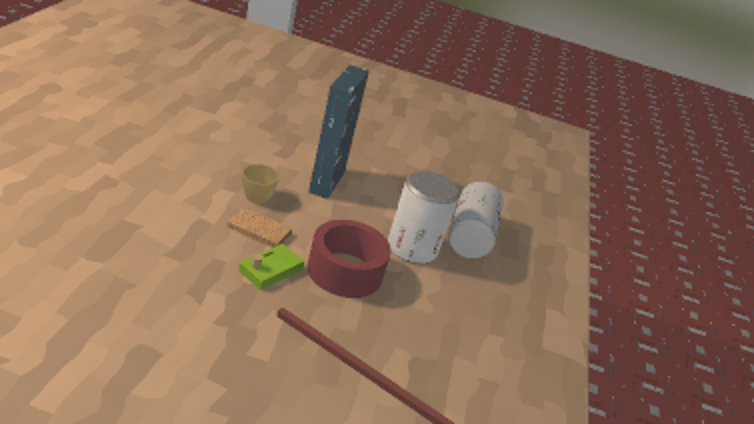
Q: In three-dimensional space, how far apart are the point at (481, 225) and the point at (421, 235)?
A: 3.6 in
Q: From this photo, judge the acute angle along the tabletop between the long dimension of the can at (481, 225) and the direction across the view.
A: 75°
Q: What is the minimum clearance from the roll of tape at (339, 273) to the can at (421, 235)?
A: 1.4 in
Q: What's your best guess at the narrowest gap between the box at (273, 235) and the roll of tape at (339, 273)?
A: 1.7 in
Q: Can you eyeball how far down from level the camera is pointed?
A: 33°
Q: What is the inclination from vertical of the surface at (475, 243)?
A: 0°
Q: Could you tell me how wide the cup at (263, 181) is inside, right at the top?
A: 1.9 in
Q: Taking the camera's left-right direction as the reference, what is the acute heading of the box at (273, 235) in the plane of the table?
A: 21°
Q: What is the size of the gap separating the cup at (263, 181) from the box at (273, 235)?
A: 1.0 in
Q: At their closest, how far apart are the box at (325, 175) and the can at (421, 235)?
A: 4.5 in
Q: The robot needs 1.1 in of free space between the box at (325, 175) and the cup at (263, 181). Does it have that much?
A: yes
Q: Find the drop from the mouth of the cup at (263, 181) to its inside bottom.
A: 1.5 in
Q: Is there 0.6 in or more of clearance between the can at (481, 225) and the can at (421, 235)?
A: no
